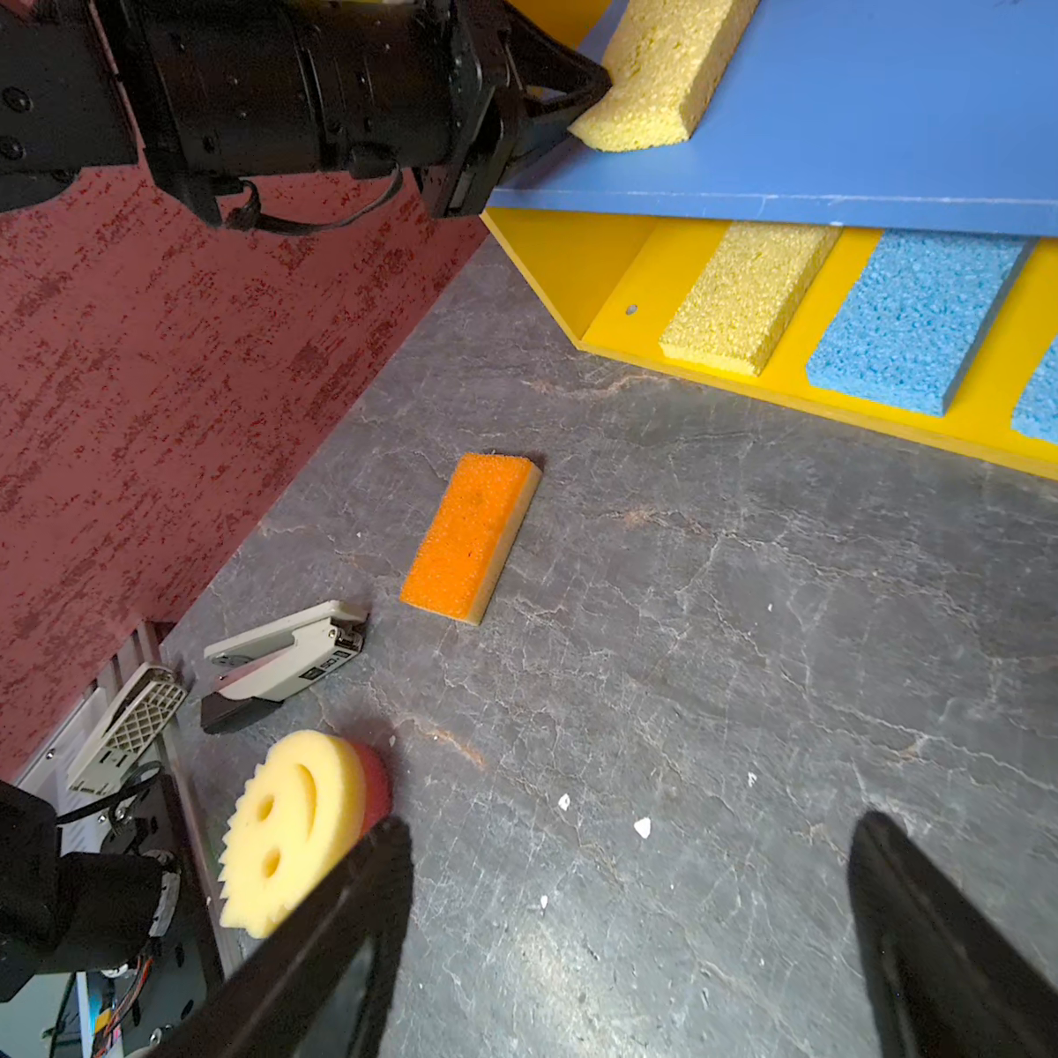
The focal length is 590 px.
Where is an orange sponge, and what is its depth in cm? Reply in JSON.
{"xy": [475, 526], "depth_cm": 41.8}
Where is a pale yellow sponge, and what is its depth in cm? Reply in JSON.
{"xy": [316, 795], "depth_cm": 35.0}
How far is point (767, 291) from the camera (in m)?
0.38
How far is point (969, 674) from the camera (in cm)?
25.7
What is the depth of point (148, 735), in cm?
51.7
